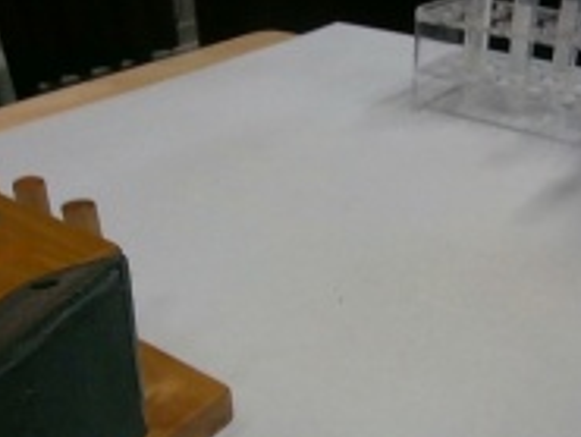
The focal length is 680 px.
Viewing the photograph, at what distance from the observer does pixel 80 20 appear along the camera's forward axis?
251.6 centimetres

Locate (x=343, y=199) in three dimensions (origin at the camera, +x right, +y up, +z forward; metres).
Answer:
(0.031, 0.010, 0.385)

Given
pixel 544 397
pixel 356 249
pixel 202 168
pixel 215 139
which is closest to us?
pixel 544 397

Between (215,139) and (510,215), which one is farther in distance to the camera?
(215,139)

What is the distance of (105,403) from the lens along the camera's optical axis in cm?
8.4

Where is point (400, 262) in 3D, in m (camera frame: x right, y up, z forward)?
(0.053, -0.021, 0.325)

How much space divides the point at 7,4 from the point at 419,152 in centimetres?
219.0

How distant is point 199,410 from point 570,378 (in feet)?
0.447

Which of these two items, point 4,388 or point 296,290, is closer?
point 4,388

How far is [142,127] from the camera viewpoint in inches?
19.45

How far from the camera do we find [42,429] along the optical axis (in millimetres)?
73

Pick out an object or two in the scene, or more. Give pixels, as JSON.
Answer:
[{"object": "clear rack", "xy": [535, 36]}]

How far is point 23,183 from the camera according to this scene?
245 millimetres

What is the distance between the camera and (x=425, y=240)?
341 mm

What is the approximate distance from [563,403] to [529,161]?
0.219 meters

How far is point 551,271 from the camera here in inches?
12.18

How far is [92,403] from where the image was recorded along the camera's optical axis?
8.2 cm

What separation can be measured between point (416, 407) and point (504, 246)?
4.91 inches
